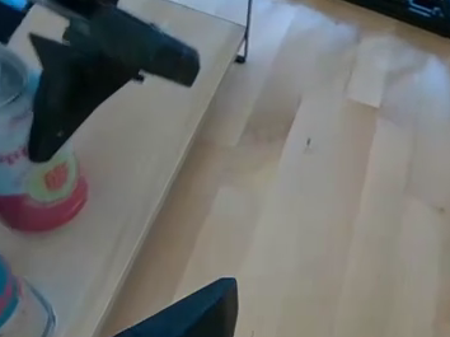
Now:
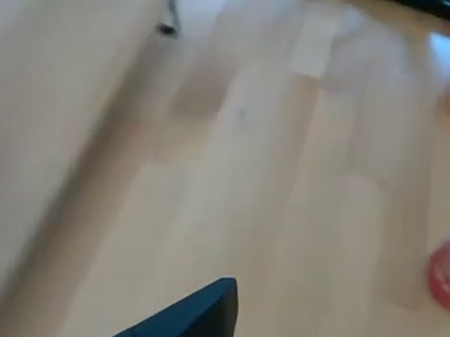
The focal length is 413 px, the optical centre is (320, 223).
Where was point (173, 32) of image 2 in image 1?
[244, 60]
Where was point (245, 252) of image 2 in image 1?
[318, 271]
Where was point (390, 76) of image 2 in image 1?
[441, 107]
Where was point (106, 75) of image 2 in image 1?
[193, 102]
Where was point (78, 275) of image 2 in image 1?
[168, 288]
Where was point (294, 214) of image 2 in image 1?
[360, 236]
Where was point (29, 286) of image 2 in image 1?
[126, 298]
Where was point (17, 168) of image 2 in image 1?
[121, 188]
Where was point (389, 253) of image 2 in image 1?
[448, 276]
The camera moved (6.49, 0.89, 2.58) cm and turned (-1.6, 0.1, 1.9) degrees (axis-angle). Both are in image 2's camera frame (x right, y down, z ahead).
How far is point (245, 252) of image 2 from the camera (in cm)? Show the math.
Same point in image 1: (318, 271)
Lens distortion: small
With the camera's turn undone = (318, 271) rotated by (1.6, -0.1, -1.9) degrees = (319, 259)
Disparity in x = 319 − 245 = 74 px
Pixels from centre = 319 − 320 = -1 px
Depth = (focal length × move right − pixels from centre × move ahead) / disparity = (413 × 6.49 − (-1) × 2.58) / 74 = (2680.37 − (-2.58)) / 74 = 2682.95 / 74 = 36.3 cm
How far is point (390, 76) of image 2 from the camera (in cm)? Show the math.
Same point in image 1: (441, 107)
Lens distortion: small
With the camera's turn undone = (441, 107) rotated by (1.6, -0.1, -1.9) degrees = (437, 91)
Disparity in x = 437 − 390 = 47 px
Pixels from centre = 437 − 320 = 117 px
Depth = (focal length × move right − pixels from centre × move ahead) / disparity = (413 × 6.49 − 117 × 2.58) / 47 = (2680.37 − 301.86) / 47 = 2378.51 / 47 = 50.6 cm
